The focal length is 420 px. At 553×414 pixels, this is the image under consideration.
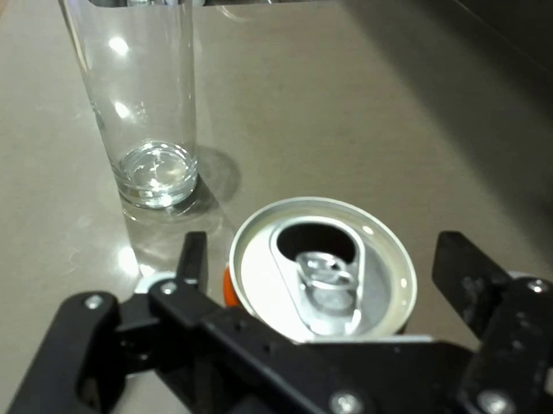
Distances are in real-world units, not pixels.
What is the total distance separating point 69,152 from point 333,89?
26.4 cm

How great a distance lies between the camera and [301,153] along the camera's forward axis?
0.368 meters

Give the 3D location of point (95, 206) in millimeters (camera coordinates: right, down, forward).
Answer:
(-135, 0, 306)

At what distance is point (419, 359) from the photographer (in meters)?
0.091

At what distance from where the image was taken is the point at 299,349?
0.081 meters

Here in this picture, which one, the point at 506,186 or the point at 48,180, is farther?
the point at 506,186

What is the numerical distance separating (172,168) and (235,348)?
22.5 cm

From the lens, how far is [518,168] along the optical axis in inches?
14.75

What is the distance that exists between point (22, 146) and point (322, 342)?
347mm

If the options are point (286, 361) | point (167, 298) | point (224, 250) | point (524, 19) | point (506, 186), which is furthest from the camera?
point (524, 19)

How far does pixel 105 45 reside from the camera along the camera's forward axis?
0.216 m

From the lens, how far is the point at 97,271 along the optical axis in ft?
0.883

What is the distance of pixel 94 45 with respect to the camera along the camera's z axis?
217 mm

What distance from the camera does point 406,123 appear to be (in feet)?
1.341

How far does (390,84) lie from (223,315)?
41.6 cm

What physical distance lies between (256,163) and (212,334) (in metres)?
0.274

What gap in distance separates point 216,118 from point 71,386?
13.35 inches

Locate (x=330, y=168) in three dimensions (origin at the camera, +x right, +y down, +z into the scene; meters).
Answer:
(0.044, -0.033, 0.358)

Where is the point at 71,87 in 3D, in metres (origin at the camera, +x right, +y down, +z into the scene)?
(-0.207, -0.121, 0.411)

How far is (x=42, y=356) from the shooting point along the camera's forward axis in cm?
8.3

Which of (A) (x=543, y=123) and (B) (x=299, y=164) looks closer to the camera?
(B) (x=299, y=164)

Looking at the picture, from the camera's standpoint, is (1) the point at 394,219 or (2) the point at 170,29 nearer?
(2) the point at 170,29

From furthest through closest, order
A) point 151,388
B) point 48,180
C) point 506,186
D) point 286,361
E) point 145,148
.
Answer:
point 506,186 → point 48,180 → point 145,148 → point 151,388 → point 286,361
